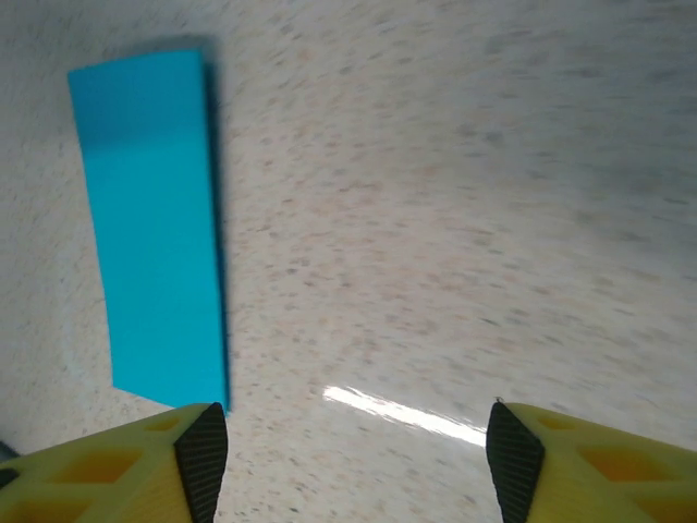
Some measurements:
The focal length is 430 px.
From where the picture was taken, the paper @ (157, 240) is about 24 centimetres away.
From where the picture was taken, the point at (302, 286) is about 21 centimetres away.
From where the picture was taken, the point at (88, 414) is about 34 centimetres away.
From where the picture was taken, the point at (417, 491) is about 19 centimetres away.
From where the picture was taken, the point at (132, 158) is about 24 centimetres away.
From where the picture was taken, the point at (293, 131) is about 20 centimetres away.
